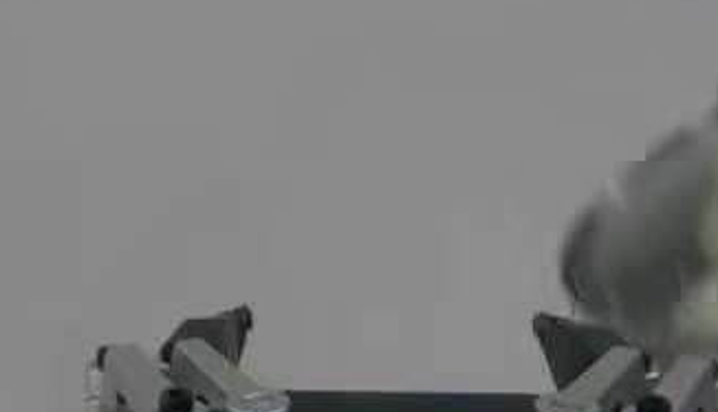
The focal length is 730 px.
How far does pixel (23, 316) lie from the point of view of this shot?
Roughly 26.4 in
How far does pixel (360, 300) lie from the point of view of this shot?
Roughly 26.3 in
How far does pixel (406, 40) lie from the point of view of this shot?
Roughly 24.2 in
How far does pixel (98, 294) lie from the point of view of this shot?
Roughly 26.2 in
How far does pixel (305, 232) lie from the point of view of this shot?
Roughly 25.7 in
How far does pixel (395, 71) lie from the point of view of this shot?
Roughly 24.5 in
